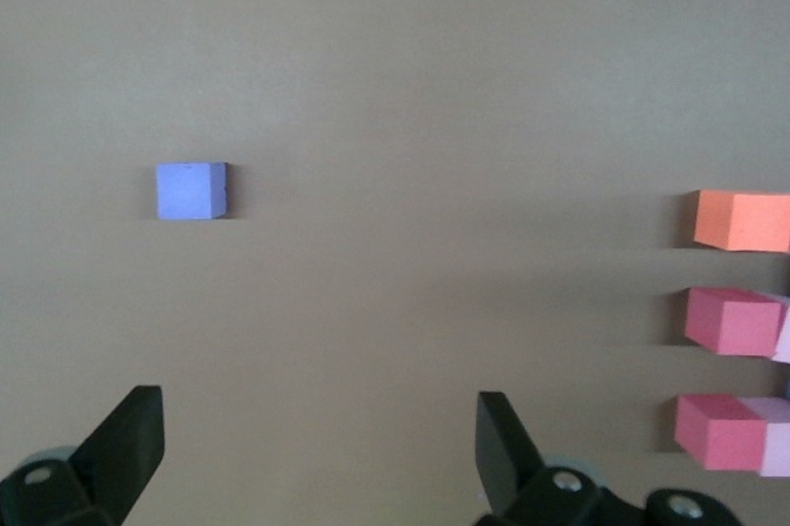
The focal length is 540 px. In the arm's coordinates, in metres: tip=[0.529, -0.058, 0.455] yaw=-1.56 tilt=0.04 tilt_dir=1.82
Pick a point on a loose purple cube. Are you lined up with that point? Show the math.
Loose purple cube: pixel (193, 190)
Spot straight below the gripper: (362, 232)
Gap right in the image ≈ -0.177 m
Gap up in the image ≈ 0.054 m
Image right, in the arm's axes = (cos(yaw), sin(yaw)) = (cos(-1.56), sin(-1.56)) = (0.011, -1.000)
Image up, in the arm's axes = (-sin(yaw), cos(yaw)) = (1.000, 0.011)
Move = gap right · image right + gap up · image up = -0.177 · (0.011, -1.000) + 0.054 · (1.000, 0.011) = (0.052, 0.178) m
New position = tip + move = (0.529, -0.058) + (0.052, 0.178) = (0.581, 0.120) m
Length of the move = √(0.052² + 0.178²) = 0.185 m
Lined up (within 0.02 m)? 0.185 ≥ 0.02, so no
